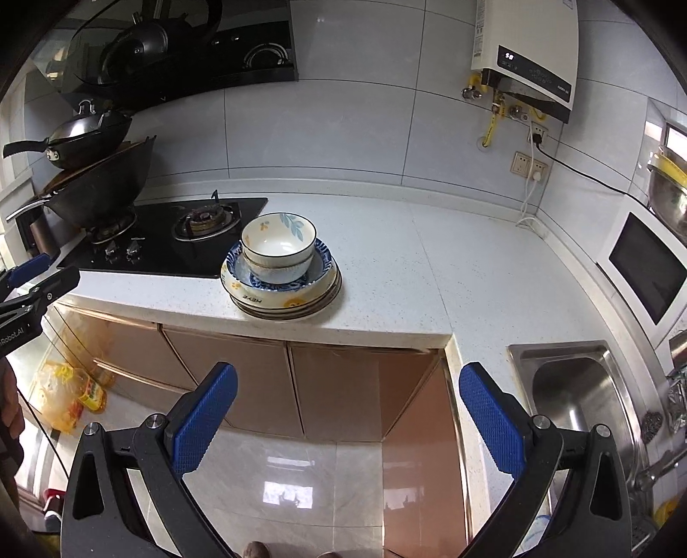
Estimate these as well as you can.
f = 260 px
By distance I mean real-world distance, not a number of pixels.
The direct distance between the spot at pixel (351, 152) and the spot at pixel (374, 69) works out to 29.4 cm.
For the spot at pixel (130, 313) versus the spot at pixel (307, 514), the deeper object is the spot at pixel (307, 514).
Looking at the spot at pixel (351, 152) and the spot at pixel (407, 463), what sits nearer the lens is the spot at pixel (407, 463).
The distance from the camera to the spot at pixel (181, 155) is 73.4 cm.
Along the camera's viewing axis, the spot at pixel (335, 411) is 70.5 cm out.
